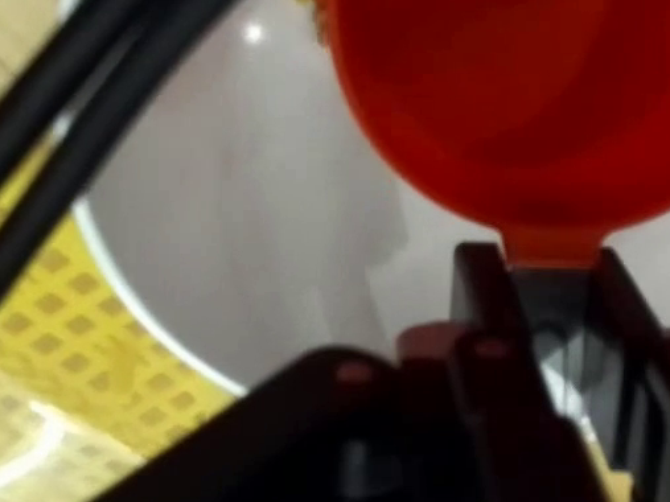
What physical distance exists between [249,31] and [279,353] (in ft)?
0.211

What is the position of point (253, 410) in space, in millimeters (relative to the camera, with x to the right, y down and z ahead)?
(-9, 18, 113)

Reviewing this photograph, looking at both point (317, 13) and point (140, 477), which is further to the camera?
point (317, 13)

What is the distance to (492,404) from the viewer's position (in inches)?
4.32

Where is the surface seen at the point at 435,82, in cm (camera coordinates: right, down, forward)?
(1.9, -3.2, 18.4)

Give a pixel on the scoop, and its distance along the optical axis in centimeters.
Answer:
[568,1], 18.1 centimeters

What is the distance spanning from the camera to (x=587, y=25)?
18.3 cm

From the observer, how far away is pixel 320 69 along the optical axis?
0.203 metres

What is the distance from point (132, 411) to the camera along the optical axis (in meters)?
0.280

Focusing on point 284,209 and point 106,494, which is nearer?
point 106,494

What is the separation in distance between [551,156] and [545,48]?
0.021 metres

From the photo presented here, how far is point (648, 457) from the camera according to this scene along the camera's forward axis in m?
0.130

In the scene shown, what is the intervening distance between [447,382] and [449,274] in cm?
9.5

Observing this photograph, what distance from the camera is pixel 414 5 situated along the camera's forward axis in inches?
7.00

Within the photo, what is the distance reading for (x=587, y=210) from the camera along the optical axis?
0.581 ft

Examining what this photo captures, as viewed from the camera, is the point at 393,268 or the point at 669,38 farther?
the point at 393,268

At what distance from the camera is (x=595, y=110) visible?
0.185 metres
